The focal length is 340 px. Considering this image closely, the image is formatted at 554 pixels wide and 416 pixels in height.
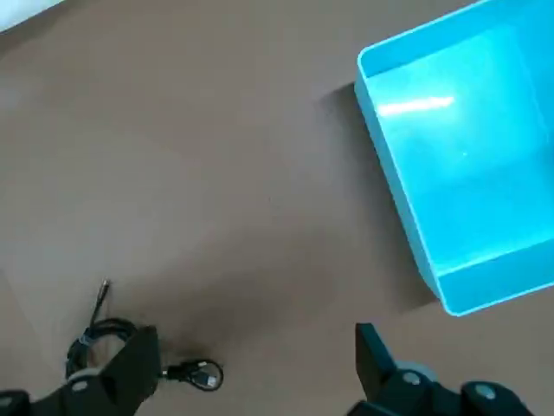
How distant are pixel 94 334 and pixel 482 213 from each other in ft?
1.96

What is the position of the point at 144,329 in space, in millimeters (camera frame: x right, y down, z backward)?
(-55, 49, -136)

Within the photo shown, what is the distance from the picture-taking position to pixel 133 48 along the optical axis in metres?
0.48

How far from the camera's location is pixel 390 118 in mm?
462

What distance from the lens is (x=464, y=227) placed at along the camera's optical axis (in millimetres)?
468

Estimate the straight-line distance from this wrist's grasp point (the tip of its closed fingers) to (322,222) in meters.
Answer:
0.34

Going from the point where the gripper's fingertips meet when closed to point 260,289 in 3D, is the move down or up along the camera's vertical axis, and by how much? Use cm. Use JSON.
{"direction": "down", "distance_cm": 6.3}

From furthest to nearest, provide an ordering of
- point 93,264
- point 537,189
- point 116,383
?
point 93,264, point 537,189, point 116,383

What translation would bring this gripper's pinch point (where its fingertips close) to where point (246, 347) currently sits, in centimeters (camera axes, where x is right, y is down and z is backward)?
(-4.0, 15.4, -35.2)

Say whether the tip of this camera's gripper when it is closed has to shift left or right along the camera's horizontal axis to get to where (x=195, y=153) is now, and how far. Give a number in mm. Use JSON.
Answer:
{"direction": "left", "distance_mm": 112}

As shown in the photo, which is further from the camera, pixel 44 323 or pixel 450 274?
pixel 44 323

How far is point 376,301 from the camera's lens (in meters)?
0.49

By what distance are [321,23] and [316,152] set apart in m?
0.18

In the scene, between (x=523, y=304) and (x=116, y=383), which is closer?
(x=116, y=383)

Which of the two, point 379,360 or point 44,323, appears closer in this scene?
point 379,360

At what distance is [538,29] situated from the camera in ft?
1.34

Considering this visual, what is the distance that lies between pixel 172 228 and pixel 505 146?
48.4 cm

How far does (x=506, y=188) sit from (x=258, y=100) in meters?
0.37

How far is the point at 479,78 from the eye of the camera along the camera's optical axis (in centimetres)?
45.0

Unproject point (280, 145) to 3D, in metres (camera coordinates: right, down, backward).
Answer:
(0.003, -0.091, -0.477)

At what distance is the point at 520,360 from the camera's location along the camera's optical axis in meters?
0.48

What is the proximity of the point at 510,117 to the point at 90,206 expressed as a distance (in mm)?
614

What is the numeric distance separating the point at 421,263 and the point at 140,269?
40.3 centimetres

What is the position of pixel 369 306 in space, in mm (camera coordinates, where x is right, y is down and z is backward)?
(133, 141, -488)

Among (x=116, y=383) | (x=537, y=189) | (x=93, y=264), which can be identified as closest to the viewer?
(x=116, y=383)

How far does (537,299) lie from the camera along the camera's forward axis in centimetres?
46.9

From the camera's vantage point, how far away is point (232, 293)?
50.2 cm
